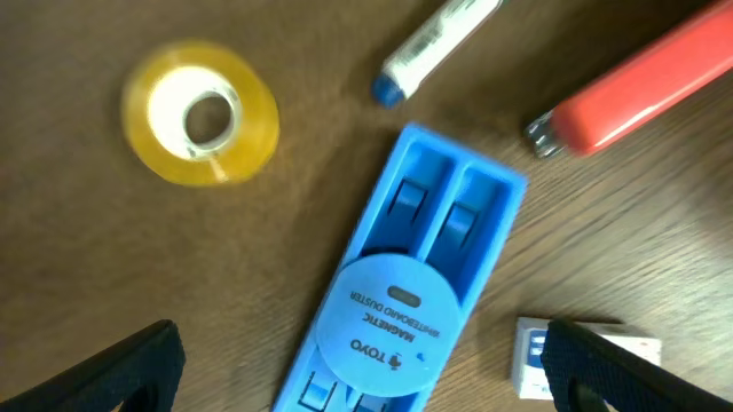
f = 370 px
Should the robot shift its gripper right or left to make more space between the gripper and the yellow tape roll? right
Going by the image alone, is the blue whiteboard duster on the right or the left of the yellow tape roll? right
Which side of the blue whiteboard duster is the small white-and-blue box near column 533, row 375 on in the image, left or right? right
